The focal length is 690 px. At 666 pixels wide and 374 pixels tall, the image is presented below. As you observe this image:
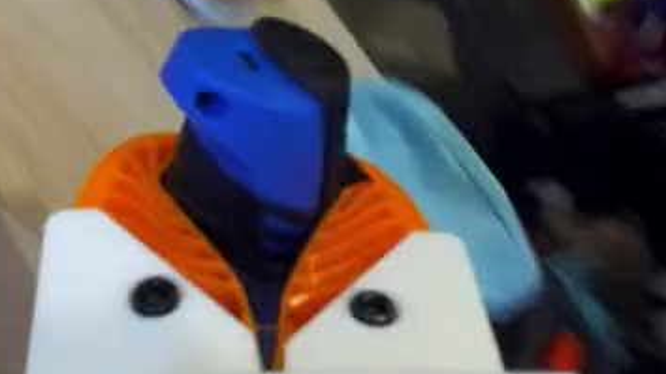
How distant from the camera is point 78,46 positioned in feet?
1.23

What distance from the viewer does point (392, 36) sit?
6.850 feet

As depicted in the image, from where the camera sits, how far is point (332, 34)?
0.56 meters

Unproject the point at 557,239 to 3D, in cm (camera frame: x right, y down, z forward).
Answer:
(68.7, 15.7, 224.5)

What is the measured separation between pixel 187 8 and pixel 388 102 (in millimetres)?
152

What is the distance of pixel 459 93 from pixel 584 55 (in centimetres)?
104.4

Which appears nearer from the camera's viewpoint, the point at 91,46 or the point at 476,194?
the point at 91,46

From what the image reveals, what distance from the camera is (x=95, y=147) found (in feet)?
1.22

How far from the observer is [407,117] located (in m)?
0.48

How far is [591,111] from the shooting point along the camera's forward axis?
2.61 meters

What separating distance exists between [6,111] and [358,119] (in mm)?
245

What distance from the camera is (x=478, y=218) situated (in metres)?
0.52

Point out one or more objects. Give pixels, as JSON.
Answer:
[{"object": "blue pen-shaped electric screwdriver", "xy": [258, 140]}]

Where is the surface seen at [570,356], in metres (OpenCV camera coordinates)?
(0.191, 0.136, 0.602)

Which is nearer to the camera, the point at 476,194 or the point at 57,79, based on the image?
the point at 57,79

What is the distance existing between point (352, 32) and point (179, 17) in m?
1.53

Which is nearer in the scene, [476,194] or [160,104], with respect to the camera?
[160,104]

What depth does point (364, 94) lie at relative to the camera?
48.8cm
